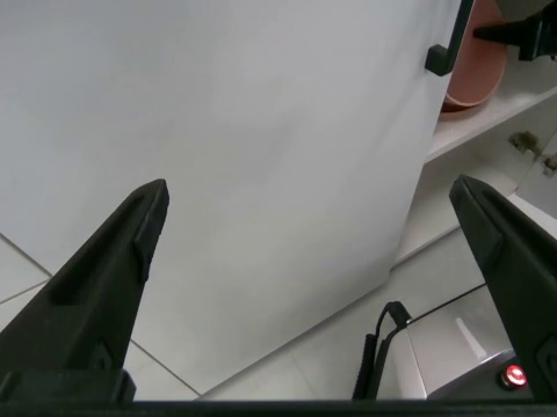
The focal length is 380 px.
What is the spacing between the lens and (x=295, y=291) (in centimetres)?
48.1

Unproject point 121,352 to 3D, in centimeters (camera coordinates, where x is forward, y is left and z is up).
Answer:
(9.2, 3.8, -3.5)

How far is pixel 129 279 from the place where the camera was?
0.10m

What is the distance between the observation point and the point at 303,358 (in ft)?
2.37

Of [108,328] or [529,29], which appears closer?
[108,328]

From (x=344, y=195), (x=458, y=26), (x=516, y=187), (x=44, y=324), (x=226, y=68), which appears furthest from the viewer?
(x=516, y=187)

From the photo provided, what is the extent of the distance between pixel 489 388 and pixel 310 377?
1.045 feet

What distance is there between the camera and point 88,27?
17.4 centimetres

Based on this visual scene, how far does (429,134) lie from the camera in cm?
41.6

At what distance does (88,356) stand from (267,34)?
0.20 m

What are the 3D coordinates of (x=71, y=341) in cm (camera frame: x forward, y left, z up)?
(7.1, 3.9, -2.5)

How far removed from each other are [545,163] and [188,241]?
720 millimetres

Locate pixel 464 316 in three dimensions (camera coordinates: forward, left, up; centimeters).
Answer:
(52.8, -26.5, -15.4)

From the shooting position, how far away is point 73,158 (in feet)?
0.70

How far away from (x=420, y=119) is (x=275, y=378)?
1.772 feet

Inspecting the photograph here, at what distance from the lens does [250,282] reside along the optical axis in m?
0.40

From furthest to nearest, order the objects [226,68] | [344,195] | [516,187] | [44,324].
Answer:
[516,187]
[344,195]
[226,68]
[44,324]

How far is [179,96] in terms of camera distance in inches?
8.71

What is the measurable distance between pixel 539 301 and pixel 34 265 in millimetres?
273

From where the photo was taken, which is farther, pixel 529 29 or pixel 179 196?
pixel 529 29

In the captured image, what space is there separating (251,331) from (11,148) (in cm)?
36.5

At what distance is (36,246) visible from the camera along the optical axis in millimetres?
238

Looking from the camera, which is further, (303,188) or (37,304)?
(303,188)
